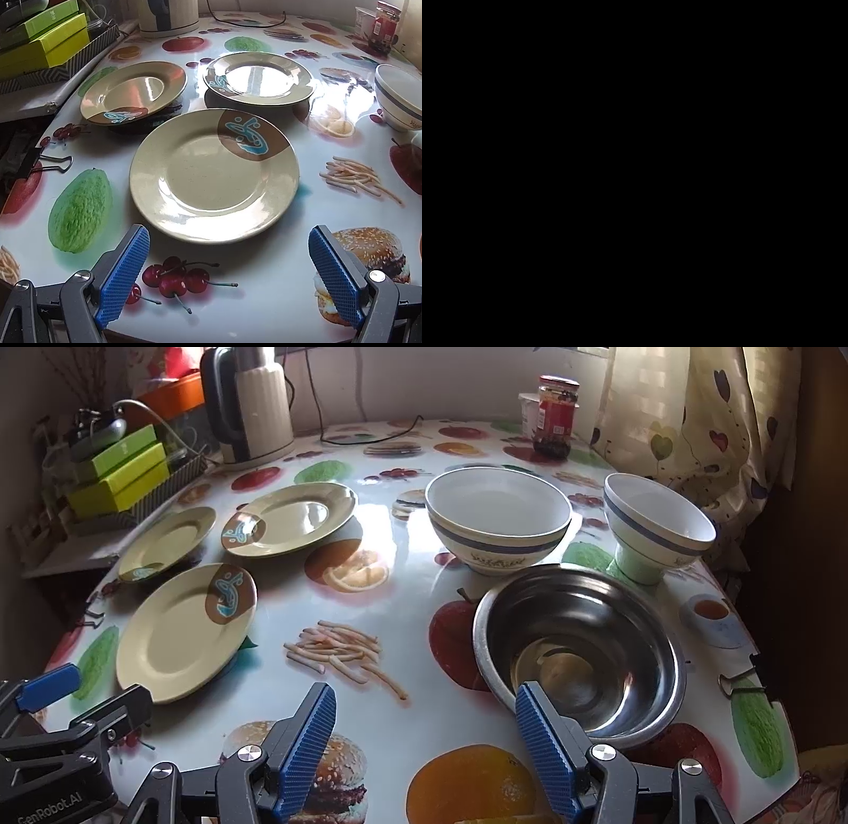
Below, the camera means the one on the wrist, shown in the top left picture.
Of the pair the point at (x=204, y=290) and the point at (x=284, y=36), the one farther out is the point at (x=284, y=36).
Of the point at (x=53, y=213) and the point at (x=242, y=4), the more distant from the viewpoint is the point at (x=242, y=4).
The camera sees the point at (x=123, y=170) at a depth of 9 inches.
